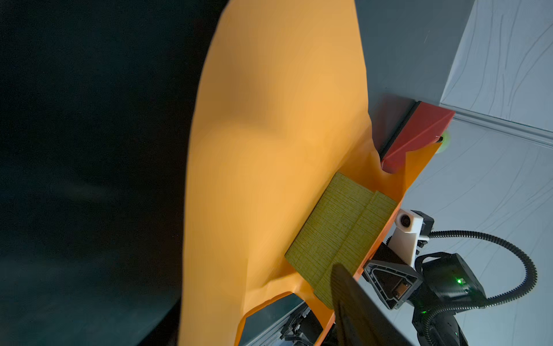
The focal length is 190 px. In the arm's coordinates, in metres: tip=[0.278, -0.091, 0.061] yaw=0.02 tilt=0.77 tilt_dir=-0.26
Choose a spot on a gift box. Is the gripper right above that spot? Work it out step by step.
Gift box: at (337, 236)
Going straight down, the gripper lands at: (214, 211)
Error right in the image ≈ 0.113 m
Error up in the image ≈ -0.096 m
Image right, in the arm's axes = (cos(yaw), sin(yaw)) = (cos(0.02), sin(0.02)) = (1.000, 0.020)
Image up, in the arm's axes = (-sin(yaw), cos(yaw)) = (-0.020, 1.000)
Move = error right * image right + error up * image up = 0.113 * (1.000, 0.020) + (-0.096) * (-0.020, 1.000) = (0.115, -0.094) m
Target = tip + move = (0.278, -0.091) + (0.115, -0.094) = (0.393, -0.185) m
Length of the move = sqrt(0.115^2 + (-0.094)^2) = 0.149 m
Lined up (within 0.02 m)? 0.149 >= 0.02, so no
